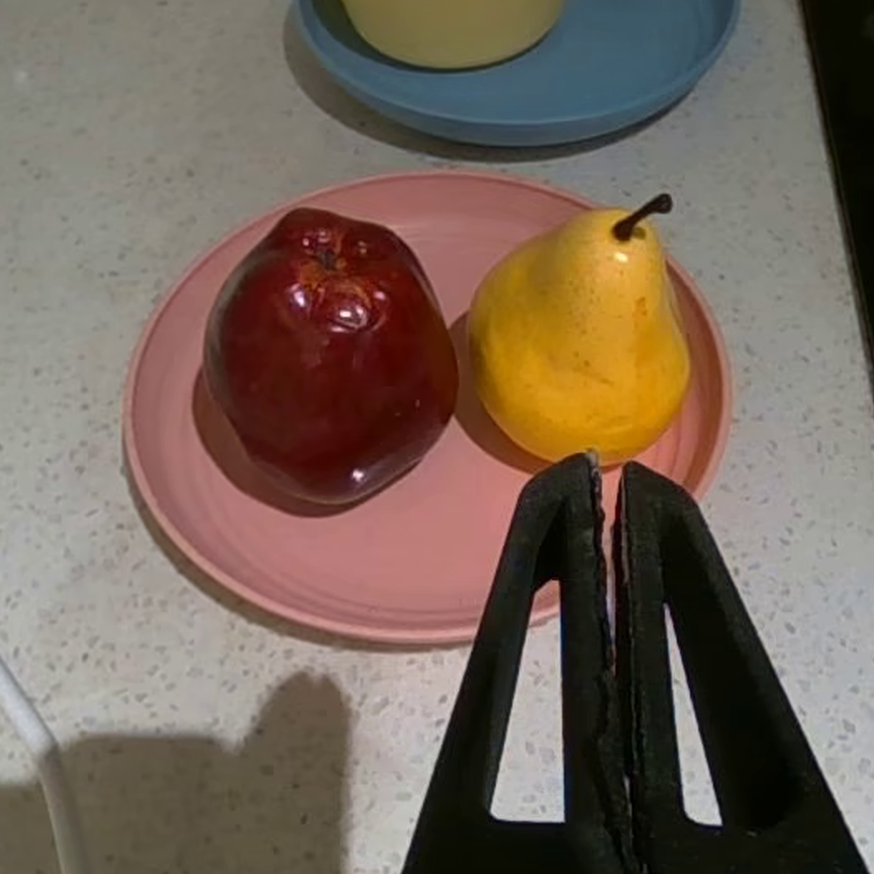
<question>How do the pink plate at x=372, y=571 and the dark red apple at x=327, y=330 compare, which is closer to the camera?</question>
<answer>It's the dark red apple.</answer>
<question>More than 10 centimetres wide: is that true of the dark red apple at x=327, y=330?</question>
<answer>No</answer>
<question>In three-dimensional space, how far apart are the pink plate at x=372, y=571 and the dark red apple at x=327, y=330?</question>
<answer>Approximately 77 millimetres.</answer>
